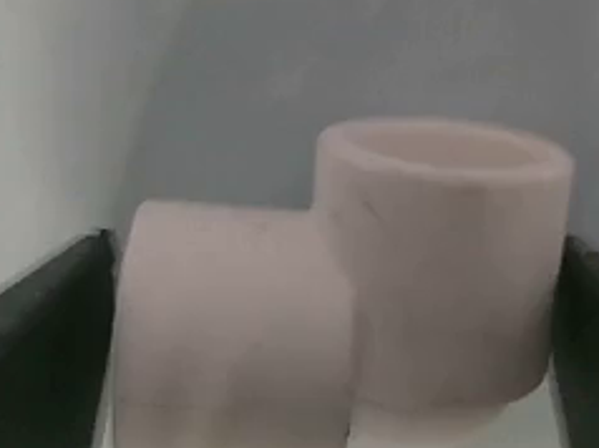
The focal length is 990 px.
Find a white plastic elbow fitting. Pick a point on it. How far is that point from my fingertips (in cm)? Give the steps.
Where the fingertips would meet: at (330, 258), depth: about 14.9 cm
White plastic elbow fitting: at (381, 315), depth: about 11.8 cm
Ahead = object depth - fingertip depth = 11.8 - 14.9 = -3.1 cm
Right of the fingertips: about 0.6 cm
Down from the fingertips: about 0.3 cm
Distance = sqrt(ahead^2 + right^2 + down^2) = sqrt((-3.1)^2 + 0.6^2 + 0.3^2) = 3.2 cm
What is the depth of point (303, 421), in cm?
11.6
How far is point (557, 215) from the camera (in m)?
0.123
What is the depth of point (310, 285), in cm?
11.9
